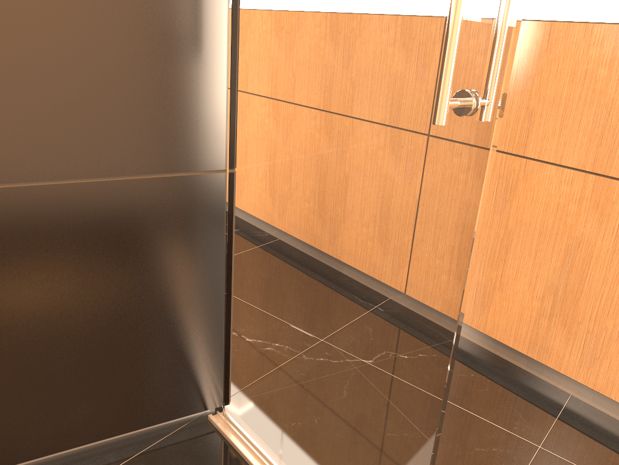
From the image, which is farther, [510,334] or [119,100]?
[510,334]

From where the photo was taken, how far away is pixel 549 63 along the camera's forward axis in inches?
79.9

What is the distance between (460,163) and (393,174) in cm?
17

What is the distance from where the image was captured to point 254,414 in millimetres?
1776

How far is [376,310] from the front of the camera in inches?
48.7

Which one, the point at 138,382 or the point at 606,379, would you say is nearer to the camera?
the point at 138,382

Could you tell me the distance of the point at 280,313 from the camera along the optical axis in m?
1.55

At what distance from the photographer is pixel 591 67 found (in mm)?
1920

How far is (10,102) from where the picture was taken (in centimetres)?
130

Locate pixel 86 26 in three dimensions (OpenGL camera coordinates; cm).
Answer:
(-55, 51, -133)

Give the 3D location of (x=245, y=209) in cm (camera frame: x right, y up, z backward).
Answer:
(-19, 7, -159)

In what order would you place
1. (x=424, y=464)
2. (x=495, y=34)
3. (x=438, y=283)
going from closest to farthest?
(x=495, y=34)
(x=438, y=283)
(x=424, y=464)

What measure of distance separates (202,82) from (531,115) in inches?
52.2

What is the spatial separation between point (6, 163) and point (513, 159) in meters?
1.83

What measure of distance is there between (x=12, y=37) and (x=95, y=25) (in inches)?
7.5

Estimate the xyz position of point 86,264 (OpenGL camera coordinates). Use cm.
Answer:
(-64, -9, -153)

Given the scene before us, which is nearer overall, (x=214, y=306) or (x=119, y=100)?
(x=119, y=100)

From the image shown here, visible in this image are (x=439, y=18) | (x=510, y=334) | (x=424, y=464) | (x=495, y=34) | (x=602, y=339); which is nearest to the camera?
(x=495, y=34)

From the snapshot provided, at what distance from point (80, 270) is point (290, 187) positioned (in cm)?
66

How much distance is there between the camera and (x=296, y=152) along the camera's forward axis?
1.36m

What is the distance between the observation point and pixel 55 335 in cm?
156

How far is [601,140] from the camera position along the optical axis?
1.94 meters

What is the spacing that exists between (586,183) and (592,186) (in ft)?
0.07
